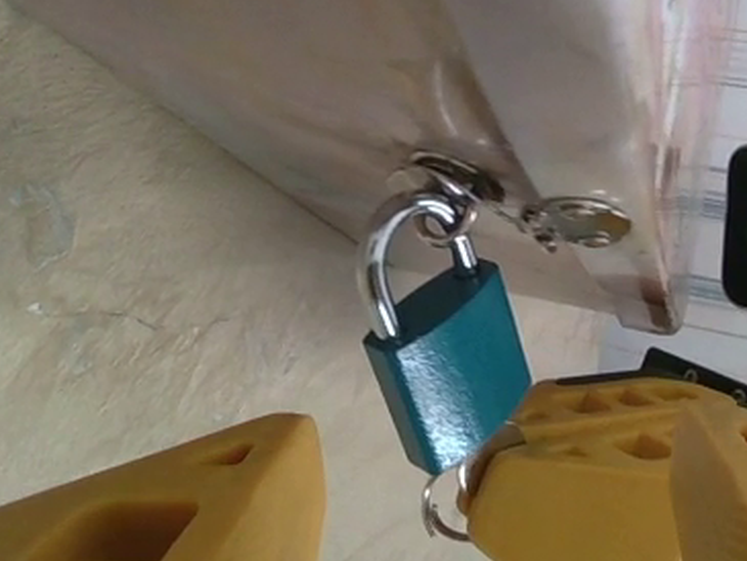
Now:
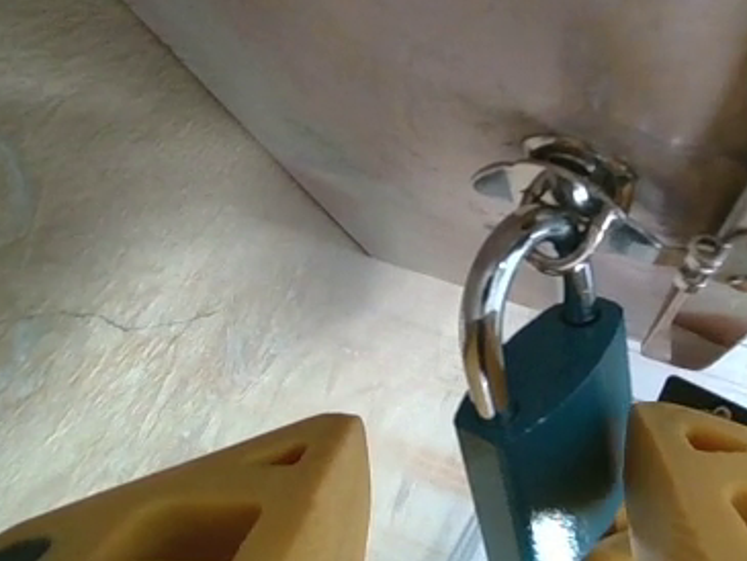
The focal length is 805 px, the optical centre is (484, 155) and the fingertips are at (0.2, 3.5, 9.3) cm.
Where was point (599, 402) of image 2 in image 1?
[477, 328]
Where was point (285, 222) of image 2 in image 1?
[291, 244]
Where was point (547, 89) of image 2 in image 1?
[397, 121]
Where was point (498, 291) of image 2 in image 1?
[380, 246]
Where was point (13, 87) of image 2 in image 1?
[48, 149]
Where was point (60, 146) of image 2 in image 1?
[86, 189]
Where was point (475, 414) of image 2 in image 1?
[375, 336]
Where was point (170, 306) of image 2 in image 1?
[191, 311]
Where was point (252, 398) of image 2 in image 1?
[278, 393]
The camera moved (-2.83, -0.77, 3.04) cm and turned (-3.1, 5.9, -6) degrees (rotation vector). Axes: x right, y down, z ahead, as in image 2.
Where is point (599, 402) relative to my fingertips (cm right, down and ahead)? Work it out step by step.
Match in image 1: (477, 328)
Lens distortion: small
With the camera's turn undone = (477, 328) rotated by (3.1, -5.9, 6) degrees = (379, 278)
Parallax in x = 379 − 599 = -220 px
Pixels from centre = 379 − 484 = -105 px
Depth = (focal length × move right − pixels from centre × move ahead) ÷ parallax = (805 × (-2.83) − (-105) × 3.04) ÷ (-220) = (-2278.15 − (-319.2)) ÷ (-220) = -1958.95 ÷ (-220) = 8.9 cm
Right of the camera = (x − centre x) × depth ÷ focal length = (599 − 484) × 8.9 ÷ 805 = 1.3 cm
Down from the camera = (y − centre y) × depth ÷ focal length = (402 − 155) × 8.9 ÷ 805 = 2.7 cm
Offset = (right, down, depth) − fingertips = (1.3, 2.7, 8.9) − (0.2, 3.5, 9.3) = (1.1, -0.8, -0.4) cm
Between the fingers? yes
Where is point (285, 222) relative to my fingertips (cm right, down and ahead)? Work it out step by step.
Match in image 1: (291, 244)
Lens distortion: small
With the camera's turn undone = (291, 244) rotated by (3.1, -5.9, 6) degrees = (196, 177)
Parallax in x = 196 − 285 = -89 px
Pixels from centre = 196 − 484 = -288 px
Depth = (focal length × move right − pixels from centre × move ahead) ÷ parallax = (805 × (-2.83) − (-288) × 3.04) ÷ (-89) = (-2278.15 − (-875.52)) ÷ (-89) = -1402.63 ÷ (-89) = 15.8 cm
Right of the camera = (x − centre x) × depth ÷ focal length = (285 − 484) × 15.8 ÷ 805 = -3.9 cm
Down from the camera = (y − centre y) × depth ÷ focal length = (222 − 155) × 15.8 ÷ 805 = 1.3 cm
Offset = (right, down, depth) − fingertips = (-3.9, 1.3, 15.8) − (0.2, 3.5, 9.3) = (-4.1, -2.2, 6.5) cm
Between the fingers? no
